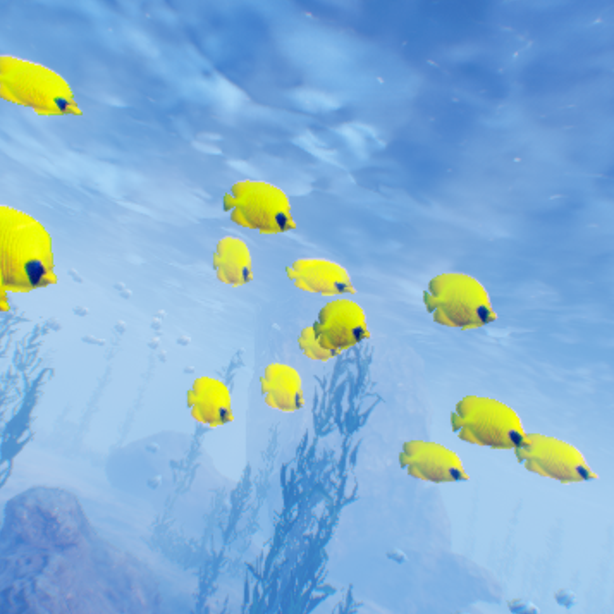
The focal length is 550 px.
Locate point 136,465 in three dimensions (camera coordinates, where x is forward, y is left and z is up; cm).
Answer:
(2781, 877, -811)

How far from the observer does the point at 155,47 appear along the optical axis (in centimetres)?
1391

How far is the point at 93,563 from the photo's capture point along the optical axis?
498 inches

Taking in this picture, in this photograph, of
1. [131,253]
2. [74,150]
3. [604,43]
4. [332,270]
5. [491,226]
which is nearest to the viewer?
[332,270]

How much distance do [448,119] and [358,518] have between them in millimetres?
21607

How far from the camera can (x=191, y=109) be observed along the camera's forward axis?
52.7ft

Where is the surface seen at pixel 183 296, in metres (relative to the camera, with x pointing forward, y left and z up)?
(40.06, 9.16, 0.74)

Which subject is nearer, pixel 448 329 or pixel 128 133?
pixel 128 133

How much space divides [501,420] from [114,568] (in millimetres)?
11622

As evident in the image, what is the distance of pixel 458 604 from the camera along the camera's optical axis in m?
24.4

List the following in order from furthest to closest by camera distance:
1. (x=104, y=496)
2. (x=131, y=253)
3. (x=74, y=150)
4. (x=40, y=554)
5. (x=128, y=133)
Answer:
(x=131, y=253) > (x=104, y=496) > (x=74, y=150) > (x=128, y=133) > (x=40, y=554)

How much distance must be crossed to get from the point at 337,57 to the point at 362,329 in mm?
9736

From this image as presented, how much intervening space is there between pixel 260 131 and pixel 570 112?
8153mm

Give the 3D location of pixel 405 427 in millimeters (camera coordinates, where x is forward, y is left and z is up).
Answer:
(29722, -5206, -6486)

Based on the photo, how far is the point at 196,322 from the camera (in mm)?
47895

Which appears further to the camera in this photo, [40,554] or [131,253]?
[131,253]

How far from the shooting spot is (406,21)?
35.0 feet

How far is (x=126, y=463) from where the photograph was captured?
28176 millimetres

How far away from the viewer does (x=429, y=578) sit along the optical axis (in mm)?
25022

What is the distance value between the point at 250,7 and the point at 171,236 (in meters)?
17.4

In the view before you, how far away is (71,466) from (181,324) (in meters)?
22.8

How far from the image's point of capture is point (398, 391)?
3030 centimetres

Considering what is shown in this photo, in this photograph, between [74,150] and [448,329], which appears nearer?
[74,150]
